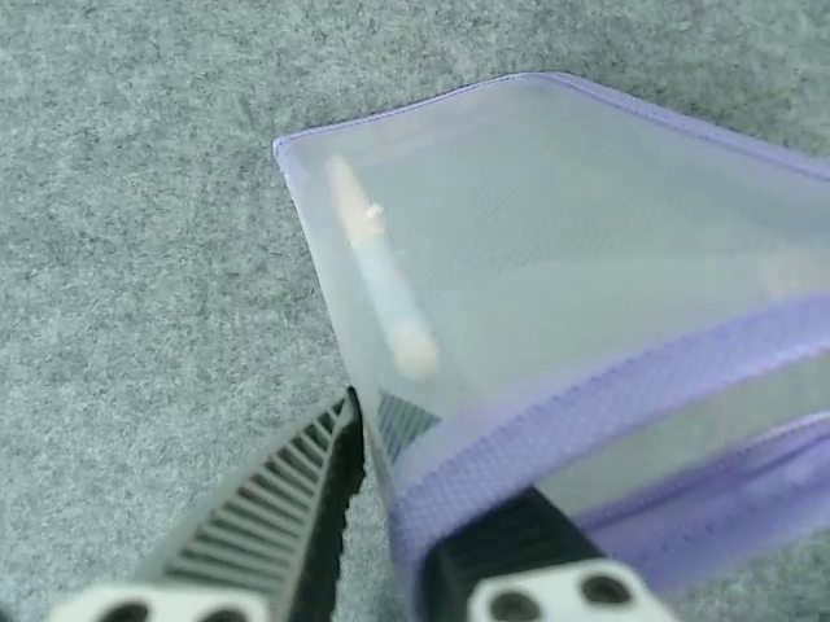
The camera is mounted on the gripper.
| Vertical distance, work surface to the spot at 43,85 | 0 cm |
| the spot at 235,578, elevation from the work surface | 18 cm |
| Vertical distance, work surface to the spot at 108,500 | 0 cm |
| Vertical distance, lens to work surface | 26 cm |
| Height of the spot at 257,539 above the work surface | 17 cm |
